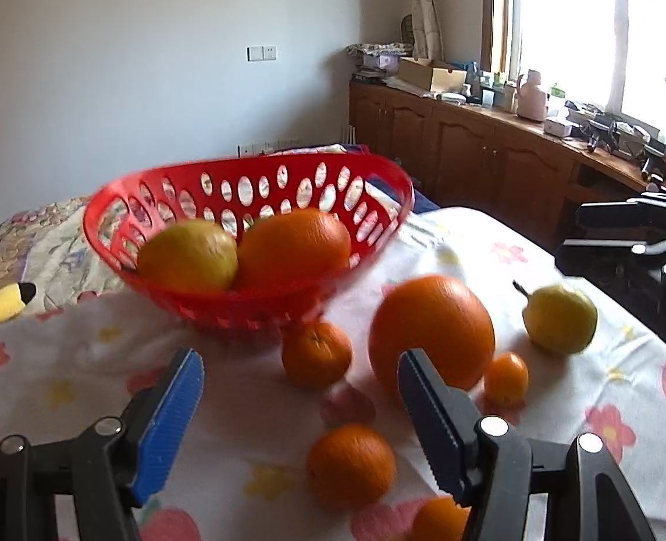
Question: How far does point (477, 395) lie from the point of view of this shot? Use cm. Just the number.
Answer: 22.3

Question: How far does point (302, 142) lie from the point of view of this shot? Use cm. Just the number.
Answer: 219.3

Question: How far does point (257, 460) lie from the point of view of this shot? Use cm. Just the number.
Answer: 18.2

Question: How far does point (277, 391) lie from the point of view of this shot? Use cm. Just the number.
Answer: 22.5

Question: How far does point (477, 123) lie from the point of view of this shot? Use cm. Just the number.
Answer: 137.1

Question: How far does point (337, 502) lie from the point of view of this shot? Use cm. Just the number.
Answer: 14.6

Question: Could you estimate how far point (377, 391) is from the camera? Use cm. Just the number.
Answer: 22.8

